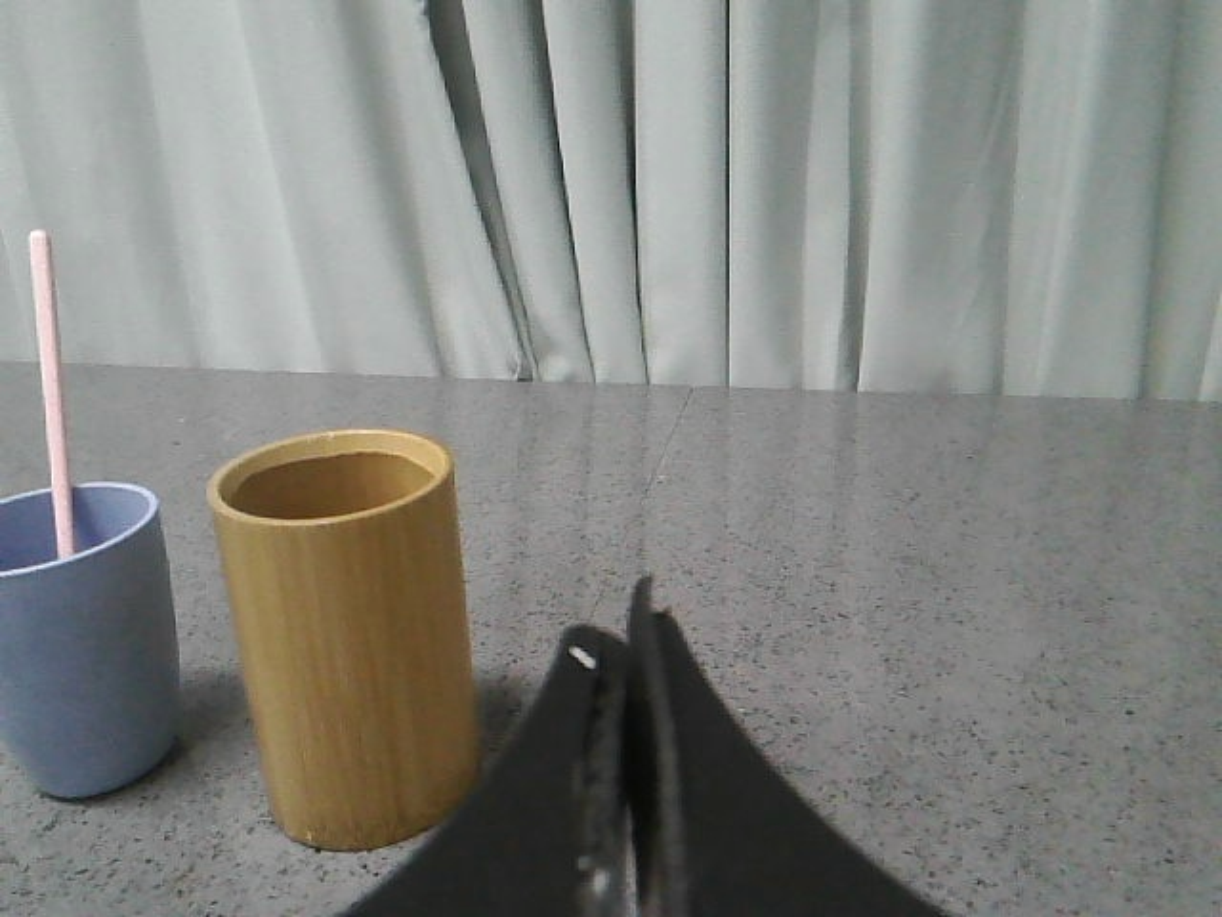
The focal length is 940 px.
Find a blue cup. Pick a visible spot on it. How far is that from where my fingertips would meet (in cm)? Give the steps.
Where the fingertips would meet: at (628, 694), depth ≈ 11.7 cm
Blue cup: at (86, 619), depth ≈ 33.5 cm
Ahead = object depth - fingertip depth = 33.5 - 11.7 = 21.8 cm
Right of the fingertips ≈ -18.6 cm
Down from the fingertips ≈ 3.3 cm
Distance = sqrt(ahead^2 + right^2 + down^2) = sqrt(21.8^2 + (-18.6)^2 + 3.3^2) = 28.8 cm
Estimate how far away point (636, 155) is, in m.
0.777
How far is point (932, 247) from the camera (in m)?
0.744
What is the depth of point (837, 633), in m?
0.454
